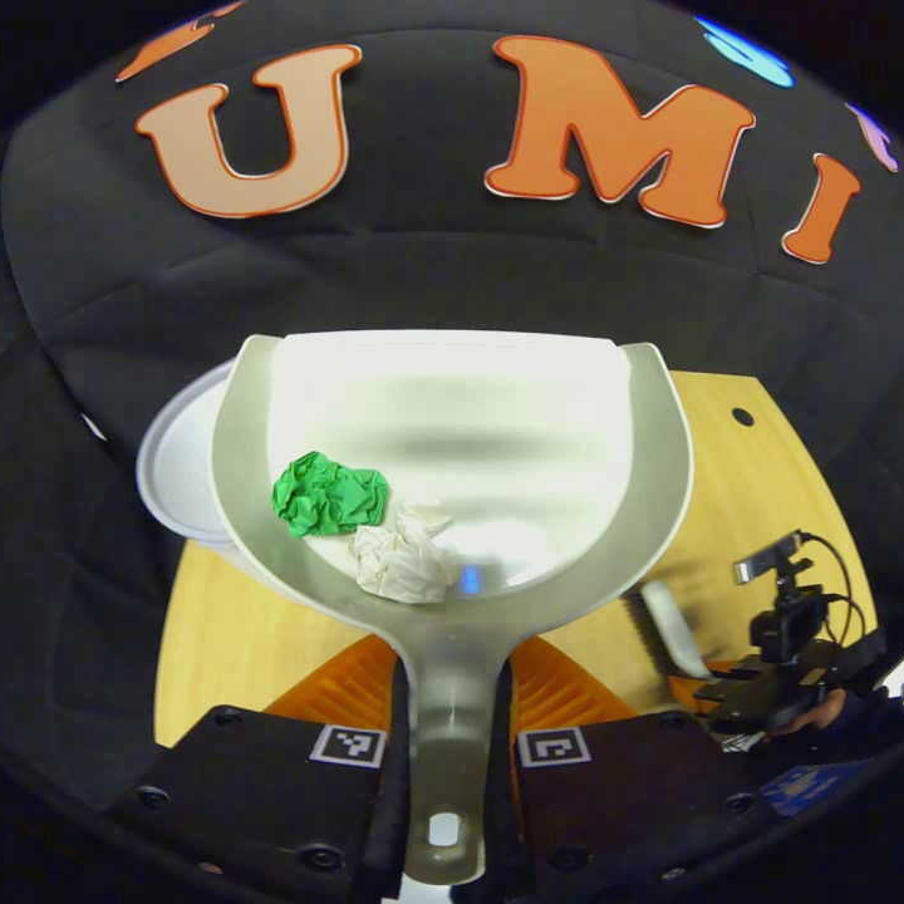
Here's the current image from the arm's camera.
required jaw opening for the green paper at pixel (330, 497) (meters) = 0.05
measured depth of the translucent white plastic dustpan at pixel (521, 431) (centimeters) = 17
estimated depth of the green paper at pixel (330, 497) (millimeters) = 156
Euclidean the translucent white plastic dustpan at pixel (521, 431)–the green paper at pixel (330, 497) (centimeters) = 8
